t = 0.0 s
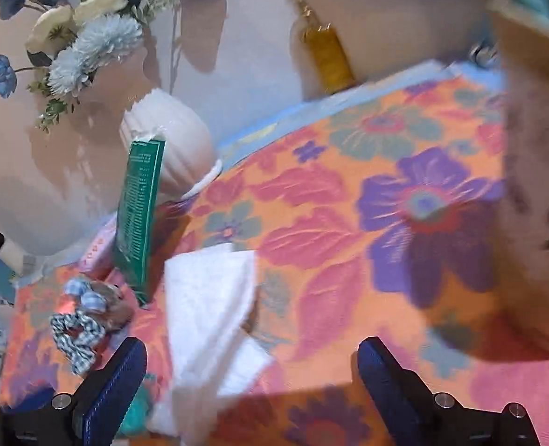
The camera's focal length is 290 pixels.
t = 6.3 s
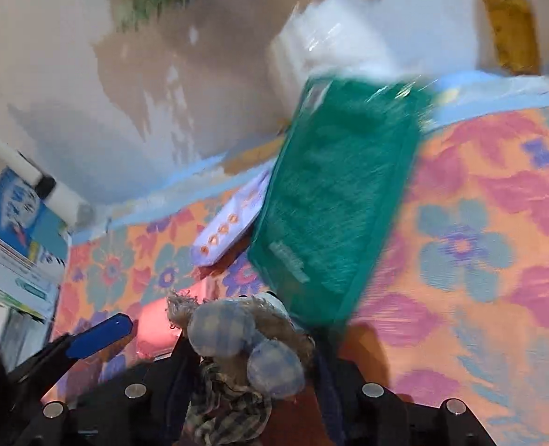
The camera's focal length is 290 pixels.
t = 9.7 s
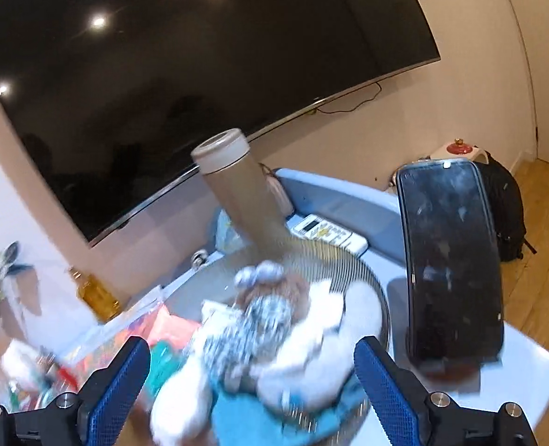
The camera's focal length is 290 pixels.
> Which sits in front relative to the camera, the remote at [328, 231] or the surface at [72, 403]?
surface at [72, 403]
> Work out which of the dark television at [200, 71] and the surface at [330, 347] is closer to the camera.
surface at [330, 347]
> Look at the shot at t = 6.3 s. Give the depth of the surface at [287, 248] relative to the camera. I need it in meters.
0.149
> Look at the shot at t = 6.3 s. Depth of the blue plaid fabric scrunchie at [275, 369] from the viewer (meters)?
0.083
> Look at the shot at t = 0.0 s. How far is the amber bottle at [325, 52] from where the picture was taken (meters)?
0.310
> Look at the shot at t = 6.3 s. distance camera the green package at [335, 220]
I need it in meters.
0.122
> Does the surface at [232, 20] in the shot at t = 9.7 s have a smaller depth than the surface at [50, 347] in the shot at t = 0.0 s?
No
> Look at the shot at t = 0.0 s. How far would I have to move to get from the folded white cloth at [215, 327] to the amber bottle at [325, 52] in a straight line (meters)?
0.333
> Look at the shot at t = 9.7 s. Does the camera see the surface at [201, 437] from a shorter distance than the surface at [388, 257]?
Yes
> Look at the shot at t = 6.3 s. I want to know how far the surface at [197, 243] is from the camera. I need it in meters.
0.182
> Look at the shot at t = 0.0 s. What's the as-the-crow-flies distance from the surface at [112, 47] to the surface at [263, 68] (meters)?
0.204
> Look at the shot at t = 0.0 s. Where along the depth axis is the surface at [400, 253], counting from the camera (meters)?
0.149
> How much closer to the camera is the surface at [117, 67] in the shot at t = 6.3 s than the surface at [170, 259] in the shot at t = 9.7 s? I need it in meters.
0.290
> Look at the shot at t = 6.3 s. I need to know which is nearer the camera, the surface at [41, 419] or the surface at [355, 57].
surface at [41, 419]
